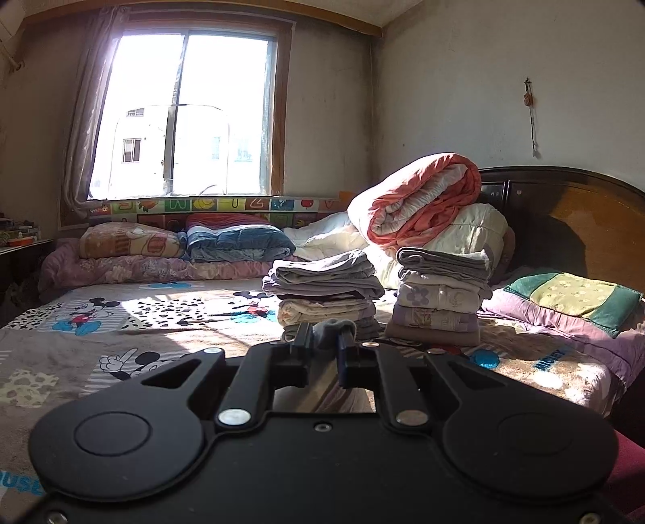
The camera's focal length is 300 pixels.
1. Point to a bed. Not visible? Then just say "unknown".
(133, 323)
